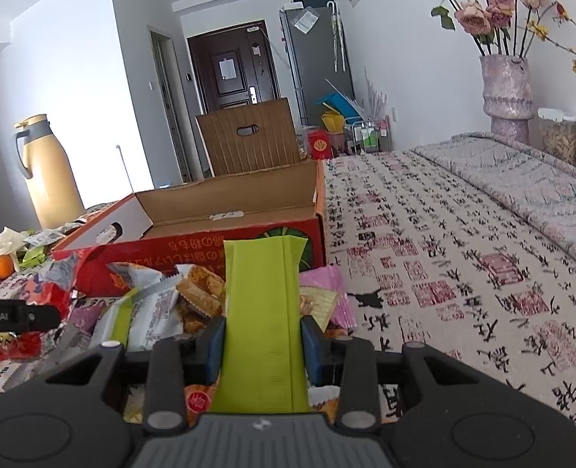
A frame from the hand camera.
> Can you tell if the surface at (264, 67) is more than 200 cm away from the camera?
yes
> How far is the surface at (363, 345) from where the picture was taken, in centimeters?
9.0 cm or so.
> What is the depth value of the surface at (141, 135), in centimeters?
Roughly 267.5 cm.
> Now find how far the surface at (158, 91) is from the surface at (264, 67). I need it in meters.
1.842 m or so.
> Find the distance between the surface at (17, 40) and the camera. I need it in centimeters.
207.7 cm, roughly.
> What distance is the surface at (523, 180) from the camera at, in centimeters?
Estimated at 45.7 cm.
